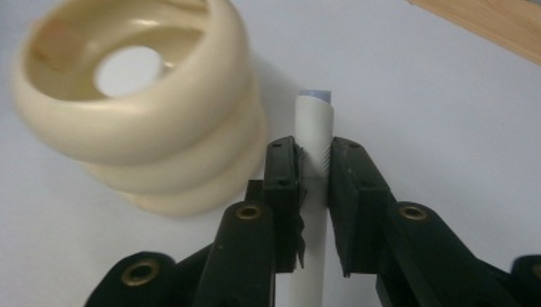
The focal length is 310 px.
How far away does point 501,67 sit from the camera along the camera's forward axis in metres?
0.217

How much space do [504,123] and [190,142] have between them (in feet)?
0.650

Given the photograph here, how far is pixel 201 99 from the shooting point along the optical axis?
0.117 metres

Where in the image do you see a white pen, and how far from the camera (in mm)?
(313, 130), 83 mm

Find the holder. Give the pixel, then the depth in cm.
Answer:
(140, 90), 11.1 cm

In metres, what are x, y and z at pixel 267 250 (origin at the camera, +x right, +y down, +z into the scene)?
(0.000, 0.018, 0.057)

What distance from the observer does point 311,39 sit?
253 millimetres

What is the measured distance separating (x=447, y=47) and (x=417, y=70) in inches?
1.37

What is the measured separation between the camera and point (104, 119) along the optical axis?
0.110 meters

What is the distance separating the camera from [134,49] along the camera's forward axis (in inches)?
4.81

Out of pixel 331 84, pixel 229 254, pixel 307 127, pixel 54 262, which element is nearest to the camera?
pixel 229 254

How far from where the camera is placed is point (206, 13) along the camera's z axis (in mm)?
150

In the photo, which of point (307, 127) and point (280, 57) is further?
point (280, 57)

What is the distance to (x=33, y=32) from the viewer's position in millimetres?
135

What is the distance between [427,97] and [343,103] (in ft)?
0.193

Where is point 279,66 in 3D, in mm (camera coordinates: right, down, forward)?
(7, -68, 242)

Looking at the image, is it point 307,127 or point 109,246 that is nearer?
point 307,127

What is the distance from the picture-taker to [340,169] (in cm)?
7.8

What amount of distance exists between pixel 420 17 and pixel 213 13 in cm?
20.1
